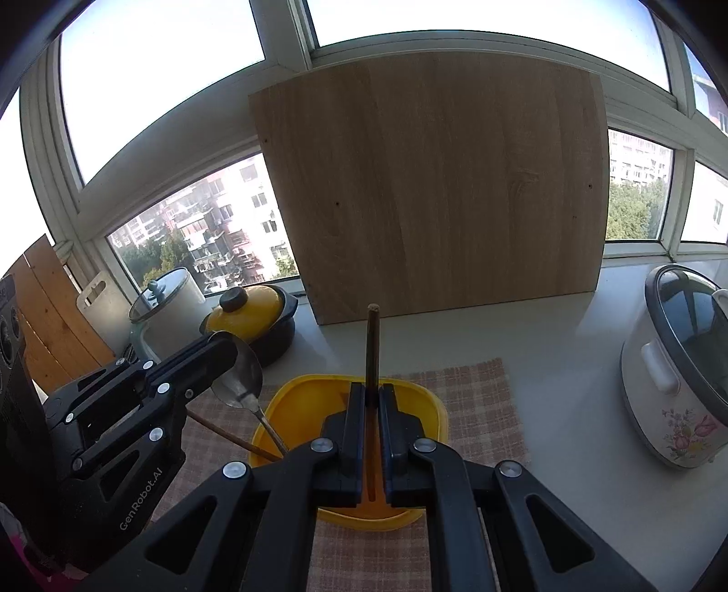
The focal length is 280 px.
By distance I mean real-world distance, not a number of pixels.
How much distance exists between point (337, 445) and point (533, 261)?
1.477 ft

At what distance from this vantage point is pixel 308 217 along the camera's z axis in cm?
39.2

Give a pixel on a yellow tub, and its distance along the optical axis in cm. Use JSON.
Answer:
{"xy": [314, 392], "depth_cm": 24.6}

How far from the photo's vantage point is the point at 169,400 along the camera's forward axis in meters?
0.10

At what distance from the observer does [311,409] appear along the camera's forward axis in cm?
25.3

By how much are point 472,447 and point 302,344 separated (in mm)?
324

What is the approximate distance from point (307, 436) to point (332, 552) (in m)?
0.14

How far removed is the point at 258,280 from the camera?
2.043 ft

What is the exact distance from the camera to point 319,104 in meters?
0.29

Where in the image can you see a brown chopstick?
[373,342]

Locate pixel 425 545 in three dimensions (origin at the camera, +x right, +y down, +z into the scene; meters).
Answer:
(0.061, 0.236, 0.212)

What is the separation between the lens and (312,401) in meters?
0.25

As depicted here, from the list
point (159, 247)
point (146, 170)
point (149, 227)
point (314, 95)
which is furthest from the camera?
point (159, 247)

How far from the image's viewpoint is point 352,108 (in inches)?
11.64

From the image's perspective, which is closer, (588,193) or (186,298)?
(588,193)

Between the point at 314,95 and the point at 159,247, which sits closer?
the point at 314,95

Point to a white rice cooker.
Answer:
(678, 364)

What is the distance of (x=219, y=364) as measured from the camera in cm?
13.3

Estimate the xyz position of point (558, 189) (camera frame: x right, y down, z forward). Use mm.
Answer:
(296, -196, 324)

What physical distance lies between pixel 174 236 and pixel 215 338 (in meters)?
0.59

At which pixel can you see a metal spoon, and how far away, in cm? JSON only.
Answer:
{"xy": [239, 378], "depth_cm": 14.5}
